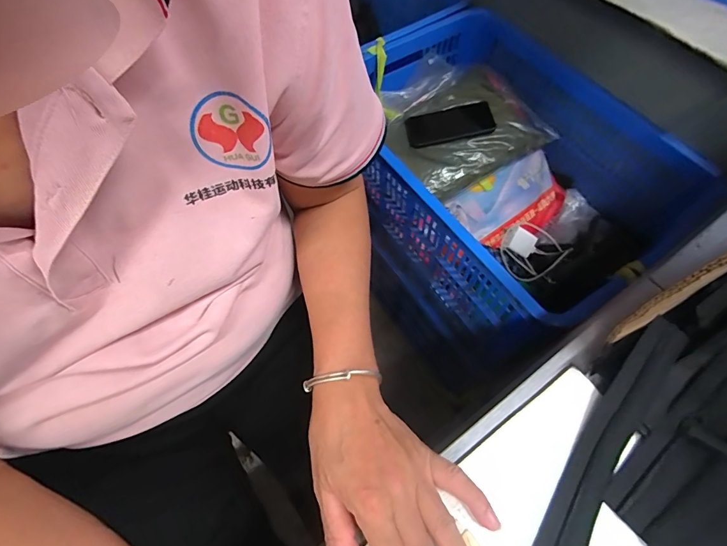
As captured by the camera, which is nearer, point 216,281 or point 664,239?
point 216,281

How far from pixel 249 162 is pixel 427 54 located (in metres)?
0.731

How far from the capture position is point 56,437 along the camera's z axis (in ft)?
1.000

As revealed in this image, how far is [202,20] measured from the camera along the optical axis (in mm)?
176

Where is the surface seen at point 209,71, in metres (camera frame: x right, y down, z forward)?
(-0.077, -0.100, 0.193)

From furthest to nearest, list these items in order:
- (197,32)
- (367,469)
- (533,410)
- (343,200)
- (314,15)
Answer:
(343,200), (533,410), (367,469), (314,15), (197,32)

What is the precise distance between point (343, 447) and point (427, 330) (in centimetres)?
65.8

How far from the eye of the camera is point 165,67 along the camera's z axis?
189 millimetres

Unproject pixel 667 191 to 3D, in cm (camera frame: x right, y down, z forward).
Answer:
(52.5, -13.9, 66.8)

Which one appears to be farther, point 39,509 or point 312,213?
point 312,213

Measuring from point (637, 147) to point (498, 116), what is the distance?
0.811ft

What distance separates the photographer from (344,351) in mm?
309

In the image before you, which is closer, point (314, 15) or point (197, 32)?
point (197, 32)

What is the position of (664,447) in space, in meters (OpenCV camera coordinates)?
(0.221, 0.129, 0.284)

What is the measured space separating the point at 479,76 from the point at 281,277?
0.666 metres

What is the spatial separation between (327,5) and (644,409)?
0.355 meters

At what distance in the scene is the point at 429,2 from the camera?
3.089ft

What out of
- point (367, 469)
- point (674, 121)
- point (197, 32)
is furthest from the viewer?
point (674, 121)

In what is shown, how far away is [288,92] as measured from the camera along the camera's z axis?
22.2cm

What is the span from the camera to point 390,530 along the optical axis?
25.0 cm

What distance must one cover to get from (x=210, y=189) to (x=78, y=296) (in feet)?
0.337

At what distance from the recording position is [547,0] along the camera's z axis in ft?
2.374

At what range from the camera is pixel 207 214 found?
9.65 inches
